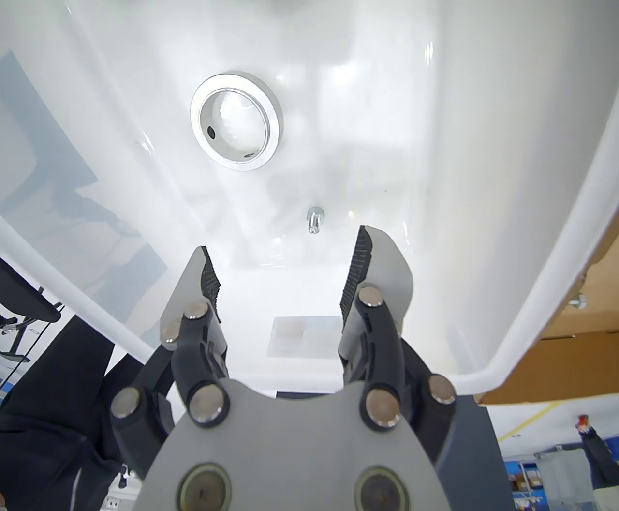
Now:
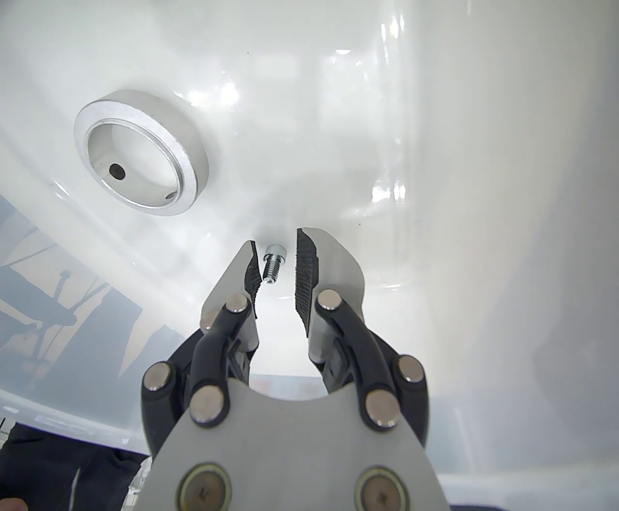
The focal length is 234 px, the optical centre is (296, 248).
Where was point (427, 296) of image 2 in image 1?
[430, 260]
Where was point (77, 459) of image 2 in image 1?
[59, 454]
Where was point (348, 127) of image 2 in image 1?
[388, 113]
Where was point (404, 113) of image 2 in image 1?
[426, 106]
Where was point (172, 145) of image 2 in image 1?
[269, 112]
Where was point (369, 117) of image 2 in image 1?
[403, 107]
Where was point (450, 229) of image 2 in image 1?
[452, 198]
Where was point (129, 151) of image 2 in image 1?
[222, 118]
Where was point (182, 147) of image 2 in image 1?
[276, 114]
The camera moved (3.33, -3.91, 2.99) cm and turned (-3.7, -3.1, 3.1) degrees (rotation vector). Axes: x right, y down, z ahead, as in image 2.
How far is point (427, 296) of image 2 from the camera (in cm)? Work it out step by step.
In image 1: (430, 260)
Lens distortion: small
With the camera's turn undone = (430, 260) rotated by (3.7, 3.1, -3.1) degrees = (447, 237)
Disparity in y = 237 - 296 = -59 px
Pixels from centre = 237 - 248 = -11 px
Depth = (focal length * move down - pixels from centre * move ahead) / disparity = (234 * (-3.91) - (-11) * 2.99) / (-59) = (-914.94 - (-32.89)) / (-59) = -882.05 / (-59) = 14.9 cm
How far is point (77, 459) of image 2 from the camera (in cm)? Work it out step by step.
In image 1: (59, 454)
Lens distortion: too large to triangulate
Depth ≈ 50.4 cm
